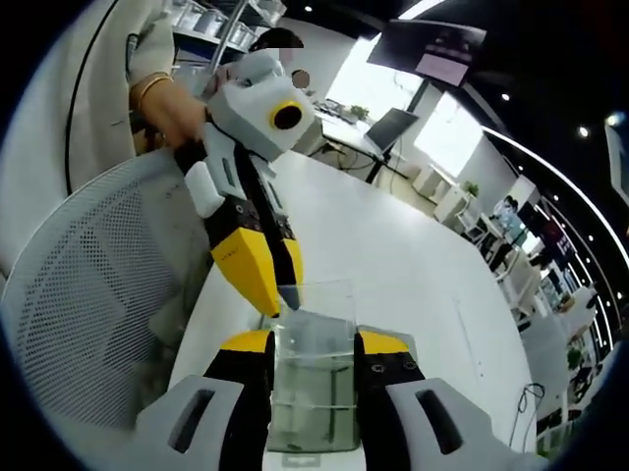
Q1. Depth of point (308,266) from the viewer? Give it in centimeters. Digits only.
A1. 34.3

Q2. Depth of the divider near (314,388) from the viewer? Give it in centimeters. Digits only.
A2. 20.0

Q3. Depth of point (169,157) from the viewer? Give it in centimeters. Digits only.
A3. 17.6

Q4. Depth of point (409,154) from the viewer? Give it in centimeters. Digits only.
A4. 421.8

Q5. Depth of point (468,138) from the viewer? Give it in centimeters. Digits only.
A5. 365.5

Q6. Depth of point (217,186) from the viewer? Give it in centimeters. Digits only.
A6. 10.3

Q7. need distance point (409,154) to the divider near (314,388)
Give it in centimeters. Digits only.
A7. 507.1

